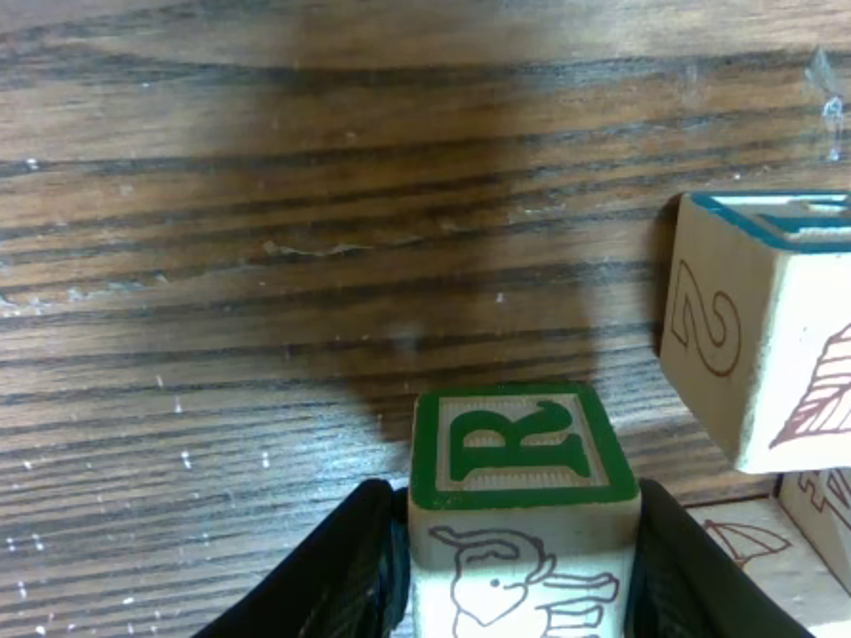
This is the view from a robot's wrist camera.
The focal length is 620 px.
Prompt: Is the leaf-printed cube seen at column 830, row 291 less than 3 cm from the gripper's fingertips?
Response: No.

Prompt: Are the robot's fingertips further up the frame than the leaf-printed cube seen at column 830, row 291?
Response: No.

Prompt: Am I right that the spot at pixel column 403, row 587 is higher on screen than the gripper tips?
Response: No.

